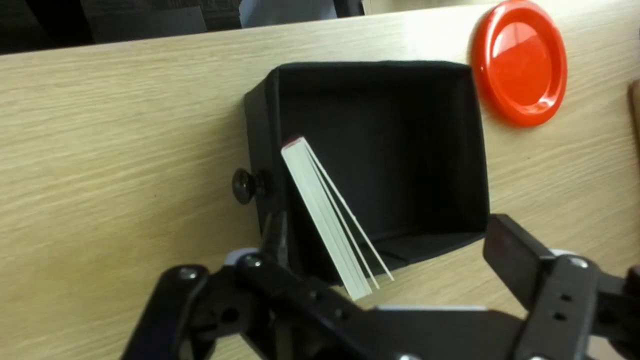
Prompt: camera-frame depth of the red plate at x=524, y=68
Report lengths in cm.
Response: 40 cm

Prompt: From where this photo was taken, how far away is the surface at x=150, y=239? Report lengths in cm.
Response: 25 cm

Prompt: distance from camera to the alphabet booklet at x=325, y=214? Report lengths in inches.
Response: 7 in

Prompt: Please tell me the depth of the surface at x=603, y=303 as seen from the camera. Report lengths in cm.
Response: 11 cm

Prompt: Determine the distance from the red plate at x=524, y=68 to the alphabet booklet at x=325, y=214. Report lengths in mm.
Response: 339 mm

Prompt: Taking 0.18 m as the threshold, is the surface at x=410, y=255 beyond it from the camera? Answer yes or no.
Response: yes

